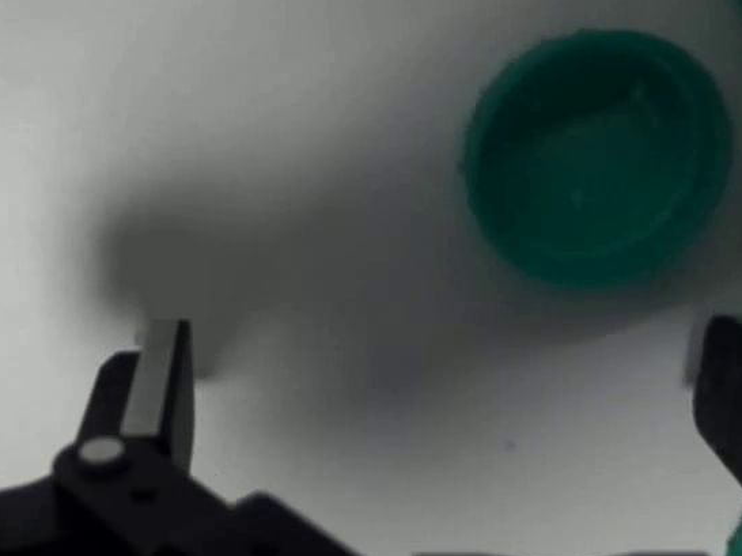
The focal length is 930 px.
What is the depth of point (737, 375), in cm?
14.7
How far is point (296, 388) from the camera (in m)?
0.167
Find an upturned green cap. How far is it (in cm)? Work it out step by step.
Position in the image: (598, 158)
Opposite edges: (461, 160), (731, 160)
Apparent size = 731 - 461 = 270 px
True size: about 4.2 cm
Distance = focal length * true size / apparent size = 930 * 4.2 / 270 = 14.5 cm
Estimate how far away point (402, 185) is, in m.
0.155
